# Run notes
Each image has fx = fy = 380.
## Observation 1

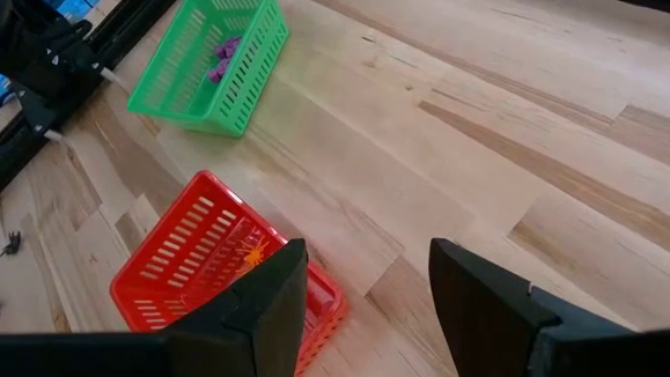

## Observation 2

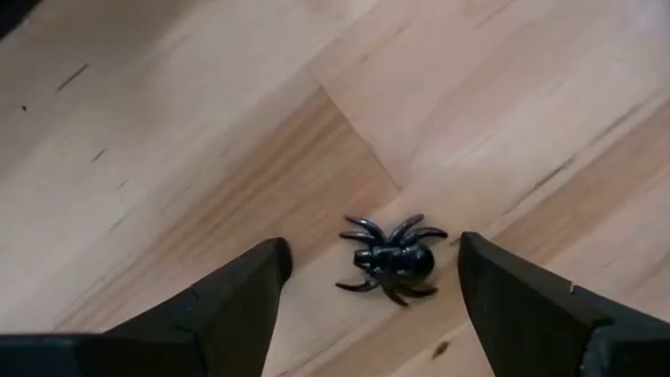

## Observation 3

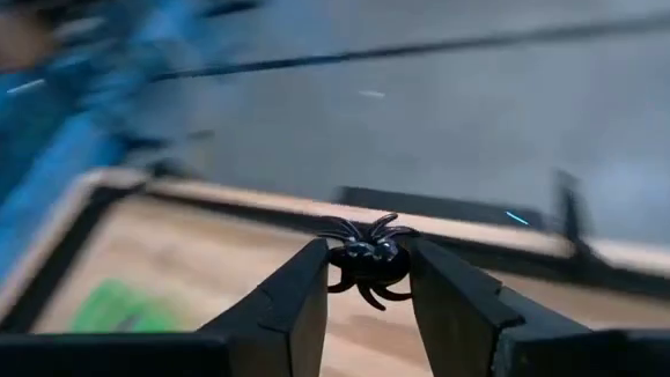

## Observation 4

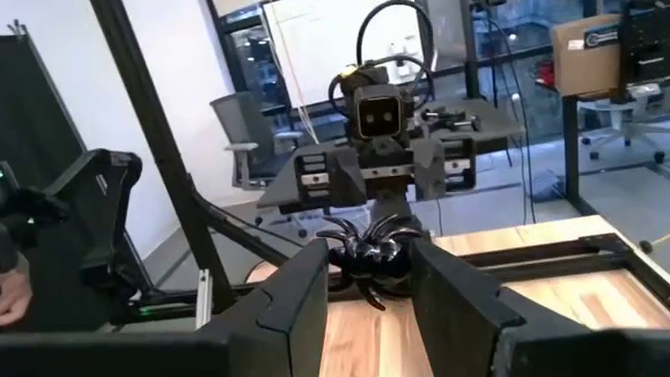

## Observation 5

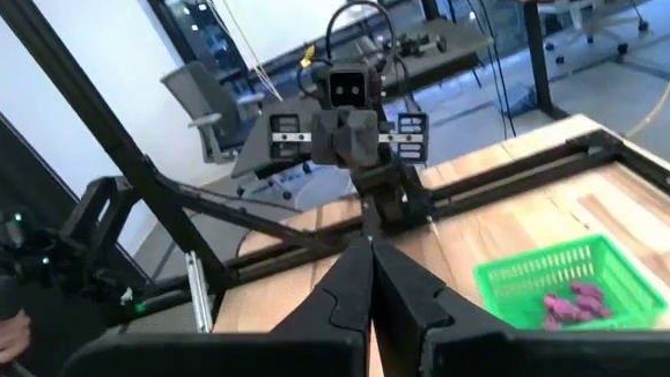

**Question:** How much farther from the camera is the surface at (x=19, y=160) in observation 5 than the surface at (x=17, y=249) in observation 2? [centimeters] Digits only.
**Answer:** 198.7

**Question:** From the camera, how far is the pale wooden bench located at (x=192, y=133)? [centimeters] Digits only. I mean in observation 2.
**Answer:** 8.6

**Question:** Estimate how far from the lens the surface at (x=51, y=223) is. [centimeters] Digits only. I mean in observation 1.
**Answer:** 42.9

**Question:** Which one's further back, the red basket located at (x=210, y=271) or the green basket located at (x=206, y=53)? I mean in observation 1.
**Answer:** green basket

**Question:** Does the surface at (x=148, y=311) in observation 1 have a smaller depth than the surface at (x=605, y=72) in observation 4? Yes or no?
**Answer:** yes

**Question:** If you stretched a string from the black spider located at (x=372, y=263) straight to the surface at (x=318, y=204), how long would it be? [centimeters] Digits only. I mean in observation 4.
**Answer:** 28.8

